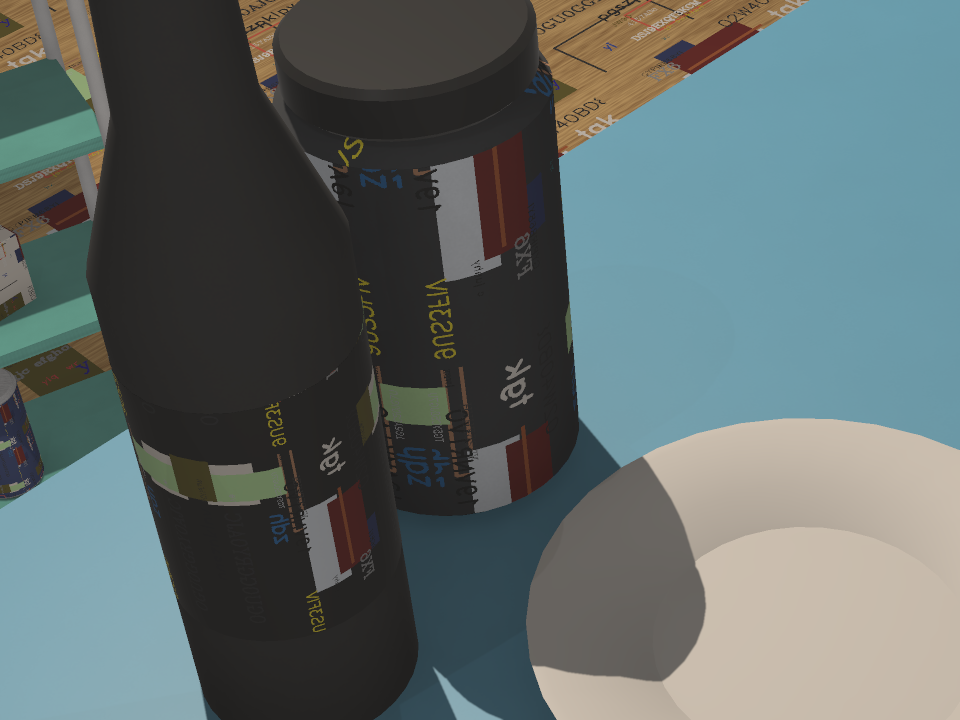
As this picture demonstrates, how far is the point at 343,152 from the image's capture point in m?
0.47

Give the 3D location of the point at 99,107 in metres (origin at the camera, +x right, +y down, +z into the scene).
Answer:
(-0.331, -0.219, 1.661)

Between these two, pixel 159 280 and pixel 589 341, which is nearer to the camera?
pixel 159 280

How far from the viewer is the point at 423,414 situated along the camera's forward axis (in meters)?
0.52

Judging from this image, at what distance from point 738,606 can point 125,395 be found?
0.18m

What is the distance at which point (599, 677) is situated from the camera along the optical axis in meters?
0.49

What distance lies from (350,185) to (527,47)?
0.06 meters

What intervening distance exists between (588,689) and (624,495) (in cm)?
6.9

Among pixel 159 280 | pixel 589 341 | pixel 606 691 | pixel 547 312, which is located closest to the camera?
pixel 159 280

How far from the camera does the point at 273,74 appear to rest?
249.2 centimetres

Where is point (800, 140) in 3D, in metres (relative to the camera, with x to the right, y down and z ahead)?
(0.115, -0.079, 0.686)

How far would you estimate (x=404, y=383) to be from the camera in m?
0.52

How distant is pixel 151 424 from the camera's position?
433mm

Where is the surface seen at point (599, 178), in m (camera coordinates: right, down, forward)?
(0.043, -0.065, 0.680)

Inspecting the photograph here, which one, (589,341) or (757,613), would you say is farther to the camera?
(589,341)

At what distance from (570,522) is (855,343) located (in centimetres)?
12.7

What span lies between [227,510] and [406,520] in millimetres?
120

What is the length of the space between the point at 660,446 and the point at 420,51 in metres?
0.16

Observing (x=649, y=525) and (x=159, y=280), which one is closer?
(x=159, y=280)

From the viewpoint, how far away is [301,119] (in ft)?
1.59

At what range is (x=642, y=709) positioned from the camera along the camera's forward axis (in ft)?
1.58

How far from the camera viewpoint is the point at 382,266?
0.49 m

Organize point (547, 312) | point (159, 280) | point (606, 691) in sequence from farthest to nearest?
point (547, 312), point (606, 691), point (159, 280)
